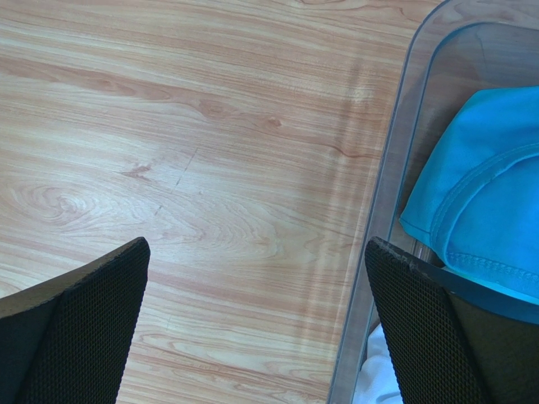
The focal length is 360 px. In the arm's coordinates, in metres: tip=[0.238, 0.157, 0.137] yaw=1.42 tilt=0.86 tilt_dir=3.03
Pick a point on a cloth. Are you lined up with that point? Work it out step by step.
Cloth: at (515, 212)
Where the gripper would land, going straight down: (269, 220)
Error right in the image: about 0.144 m
Error up in the image: about 0.008 m
Image right, in the arm's axes = (cos(yaw), sin(yaw)) = (cos(1.42), sin(1.42)) = (0.150, 0.989)
Image up, in the arm's axes = (-sin(yaw), cos(yaw)) = (-0.989, 0.150)
Move = error right * image right + error up * image up = 0.144 * (0.150, 0.989) + 0.008 * (-0.989, 0.150) = (0.014, 0.144) m
New position = tip + move = (0.238, 0.157) + (0.014, 0.144) = (0.252, 0.301) m
Length of the move = sqrt(0.014^2 + 0.144^2) = 0.145 m
Lined up (within 0.02 m)? 0.145 >= 0.02, so no
